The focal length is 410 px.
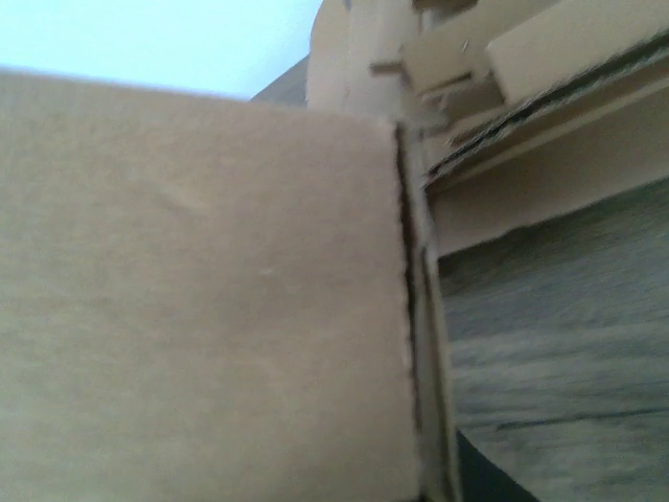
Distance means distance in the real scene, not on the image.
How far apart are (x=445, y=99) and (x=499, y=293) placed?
10.2 cm

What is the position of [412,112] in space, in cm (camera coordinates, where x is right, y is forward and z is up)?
(4.8, 24.6, 8.4)

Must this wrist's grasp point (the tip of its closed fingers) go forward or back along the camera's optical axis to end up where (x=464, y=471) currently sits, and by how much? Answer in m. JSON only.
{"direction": "back", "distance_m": 0.041}

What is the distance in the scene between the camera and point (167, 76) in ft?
1.712

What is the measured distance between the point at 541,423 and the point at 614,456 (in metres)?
0.023

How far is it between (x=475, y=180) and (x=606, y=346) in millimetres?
94

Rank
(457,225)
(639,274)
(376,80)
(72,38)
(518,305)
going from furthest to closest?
(72,38)
(376,80)
(457,225)
(518,305)
(639,274)

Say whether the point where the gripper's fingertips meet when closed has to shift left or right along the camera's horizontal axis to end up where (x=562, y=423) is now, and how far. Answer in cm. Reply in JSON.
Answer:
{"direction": "right", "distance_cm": 8.1}

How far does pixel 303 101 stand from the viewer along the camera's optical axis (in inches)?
16.02

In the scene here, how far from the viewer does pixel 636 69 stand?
0.153m

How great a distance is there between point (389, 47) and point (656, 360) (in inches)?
8.19

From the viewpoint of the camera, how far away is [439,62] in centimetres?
19.3

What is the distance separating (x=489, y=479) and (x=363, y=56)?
1.122 feet

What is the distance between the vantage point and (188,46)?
488 mm

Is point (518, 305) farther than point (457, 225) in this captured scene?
No

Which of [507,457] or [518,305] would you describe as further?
[518,305]

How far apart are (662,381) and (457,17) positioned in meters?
0.160

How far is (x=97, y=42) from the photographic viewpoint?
0.485 m

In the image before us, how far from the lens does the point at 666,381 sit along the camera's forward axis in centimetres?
13.2

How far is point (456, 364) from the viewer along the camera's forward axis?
0.592 ft

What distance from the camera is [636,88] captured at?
0.166m

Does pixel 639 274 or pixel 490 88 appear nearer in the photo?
pixel 639 274

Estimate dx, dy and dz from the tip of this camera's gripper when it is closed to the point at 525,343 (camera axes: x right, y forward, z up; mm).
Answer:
(77, 71, -3)

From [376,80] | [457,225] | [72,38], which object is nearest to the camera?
[457,225]

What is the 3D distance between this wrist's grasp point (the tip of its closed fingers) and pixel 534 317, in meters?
0.110

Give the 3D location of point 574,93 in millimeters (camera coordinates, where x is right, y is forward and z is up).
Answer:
(88, 147, 57)

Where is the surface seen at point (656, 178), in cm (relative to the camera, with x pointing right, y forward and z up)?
(11.6, 14.4, 2.6)
